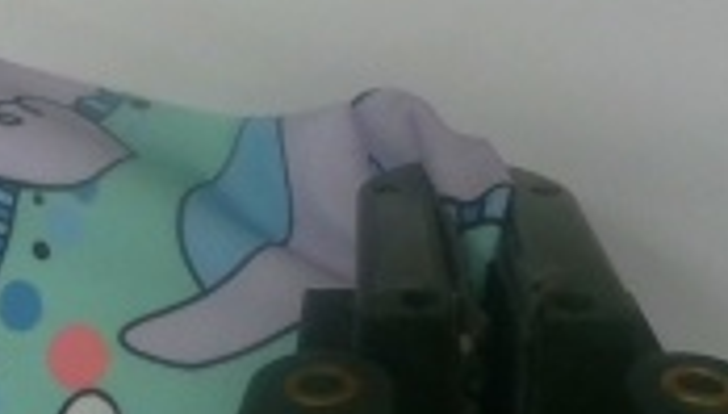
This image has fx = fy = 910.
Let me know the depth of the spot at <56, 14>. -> 15.8 centimeters.
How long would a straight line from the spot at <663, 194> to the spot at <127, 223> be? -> 7.9 centimeters.
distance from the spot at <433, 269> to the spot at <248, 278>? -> 3.1 centimeters.
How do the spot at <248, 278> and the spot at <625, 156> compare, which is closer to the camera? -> The spot at <248, 278>.
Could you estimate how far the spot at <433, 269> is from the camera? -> 8.8 centimeters.
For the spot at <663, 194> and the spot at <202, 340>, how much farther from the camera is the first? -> 2.9 centimeters.
